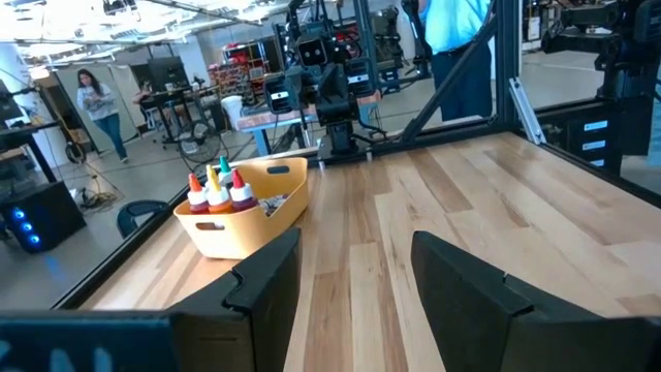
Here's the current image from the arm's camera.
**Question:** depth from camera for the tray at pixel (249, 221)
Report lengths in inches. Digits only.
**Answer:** 17.1

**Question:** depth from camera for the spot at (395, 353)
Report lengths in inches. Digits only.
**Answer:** 11.1

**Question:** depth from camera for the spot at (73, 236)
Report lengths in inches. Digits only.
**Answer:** 123.5

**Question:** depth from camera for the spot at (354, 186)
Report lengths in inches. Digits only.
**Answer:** 25.0

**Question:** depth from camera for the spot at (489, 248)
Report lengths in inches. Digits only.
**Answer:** 15.1

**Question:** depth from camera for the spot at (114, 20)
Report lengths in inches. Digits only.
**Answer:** 149.8

